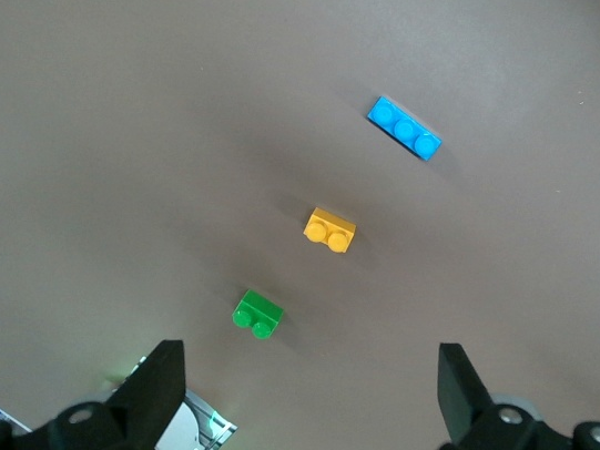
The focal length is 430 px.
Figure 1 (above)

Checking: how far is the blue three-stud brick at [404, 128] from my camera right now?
52.4 cm.
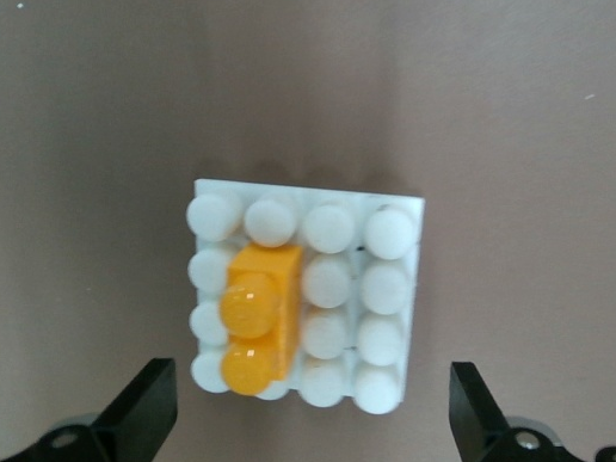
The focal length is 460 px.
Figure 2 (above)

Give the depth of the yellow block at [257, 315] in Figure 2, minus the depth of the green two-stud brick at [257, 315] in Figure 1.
-40.0 cm.
